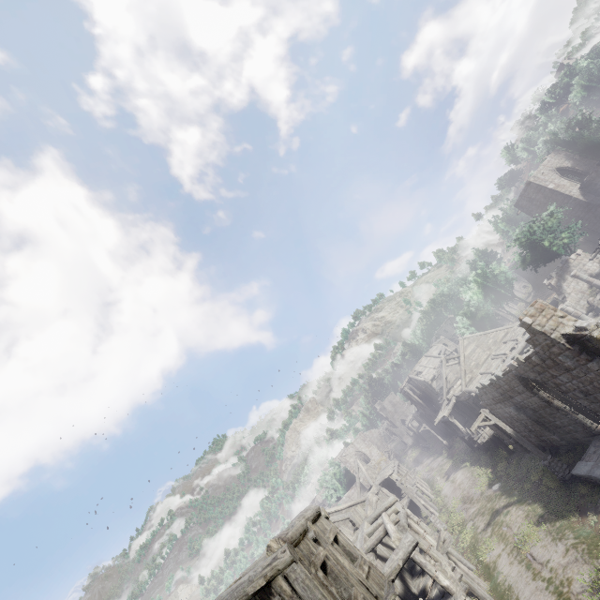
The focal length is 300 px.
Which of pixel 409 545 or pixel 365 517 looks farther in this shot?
pixel 365 517

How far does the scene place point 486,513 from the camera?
20.5m

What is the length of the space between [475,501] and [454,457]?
60.5ft

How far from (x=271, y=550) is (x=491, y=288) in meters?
43.4

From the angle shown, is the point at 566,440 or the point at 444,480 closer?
the point at 566,440

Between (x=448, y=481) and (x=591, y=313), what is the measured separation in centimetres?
2300

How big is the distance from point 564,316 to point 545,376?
3.95 meters

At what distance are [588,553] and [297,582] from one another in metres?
12.6

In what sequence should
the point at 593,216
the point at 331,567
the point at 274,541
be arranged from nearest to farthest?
the point at 274,541, the point at 331,567, the point at 593,216

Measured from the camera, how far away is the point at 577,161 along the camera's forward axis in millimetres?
33406

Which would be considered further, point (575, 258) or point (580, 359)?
point (575, 258)

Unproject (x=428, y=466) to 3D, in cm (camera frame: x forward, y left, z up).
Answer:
(4888, -2100, -2711)

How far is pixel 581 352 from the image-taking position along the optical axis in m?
11.3

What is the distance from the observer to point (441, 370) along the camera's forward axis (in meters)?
39.9

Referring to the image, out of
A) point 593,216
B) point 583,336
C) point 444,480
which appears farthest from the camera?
point 444,480

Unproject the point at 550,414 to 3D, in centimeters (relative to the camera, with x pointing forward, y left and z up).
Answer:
(1653, -1382, -633)

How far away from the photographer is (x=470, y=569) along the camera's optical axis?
1720 cm

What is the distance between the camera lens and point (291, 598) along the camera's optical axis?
6.26 meters

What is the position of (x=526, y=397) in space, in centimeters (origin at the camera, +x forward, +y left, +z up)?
(1692, -1277, -547)

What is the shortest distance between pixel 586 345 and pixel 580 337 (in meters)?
0.45

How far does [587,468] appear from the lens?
45.1ft

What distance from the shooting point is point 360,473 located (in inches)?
2046

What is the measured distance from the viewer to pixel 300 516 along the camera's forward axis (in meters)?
8.91
